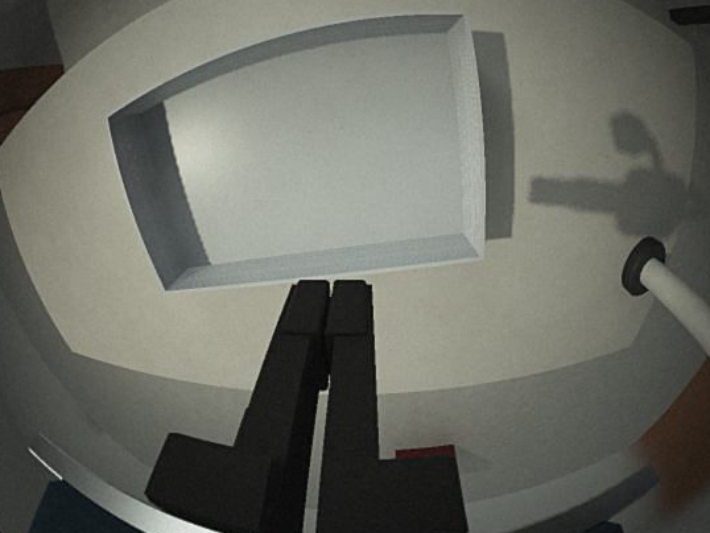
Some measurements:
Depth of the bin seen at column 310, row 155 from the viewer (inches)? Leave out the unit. 9.2
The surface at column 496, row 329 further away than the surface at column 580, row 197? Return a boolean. True
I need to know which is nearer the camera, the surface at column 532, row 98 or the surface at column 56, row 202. surface at column 532, row 98
